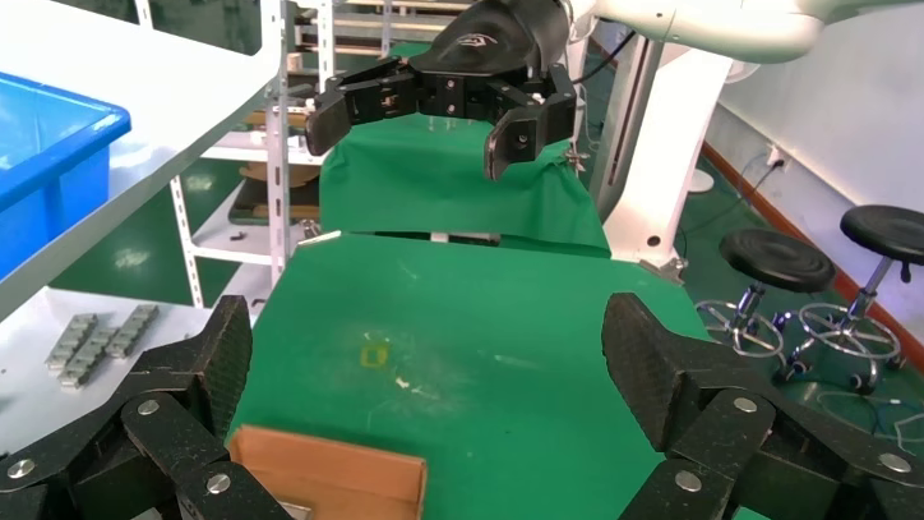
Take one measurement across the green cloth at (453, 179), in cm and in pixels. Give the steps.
Actual size ≈ 63.6 cm
Endpoints: (323, 166), (587, 193)
Apparent size = √((587 − 323)² + (193 − 166)²) = 265 px
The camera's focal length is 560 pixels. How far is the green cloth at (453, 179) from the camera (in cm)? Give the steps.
Depth = focal length × actual size ÷ apparent size = 560 × 63.6 ÷ 265 = 134.4 cm
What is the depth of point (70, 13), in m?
0.67
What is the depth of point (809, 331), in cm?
189.3
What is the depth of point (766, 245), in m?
1.76
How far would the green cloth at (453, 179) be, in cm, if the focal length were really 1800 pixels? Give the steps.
Depth = focal length × actual size ÷ apparent size = 1800 × 63.6 ÷ 265 = 432.0 cm
